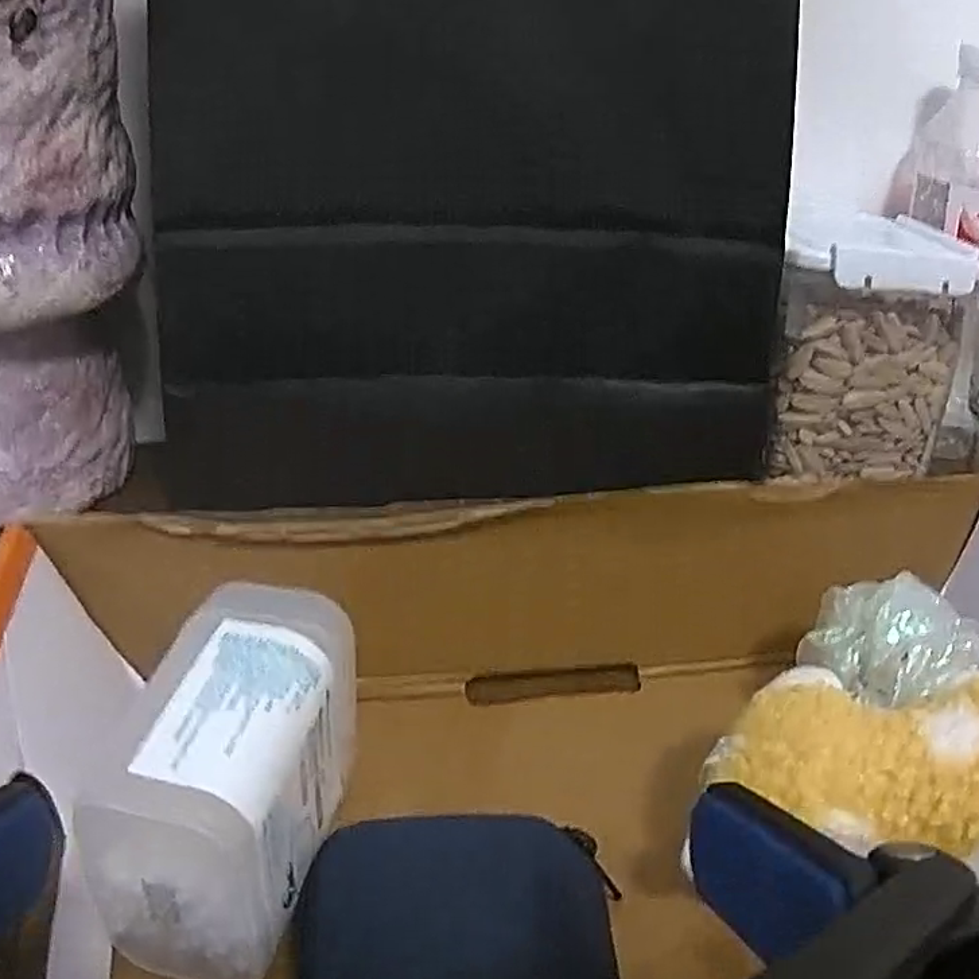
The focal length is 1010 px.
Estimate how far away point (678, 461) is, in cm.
42.0
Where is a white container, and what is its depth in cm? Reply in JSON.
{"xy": [205, 812], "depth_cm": 19.8}
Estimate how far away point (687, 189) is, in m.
0.36
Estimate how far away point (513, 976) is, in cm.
19.2
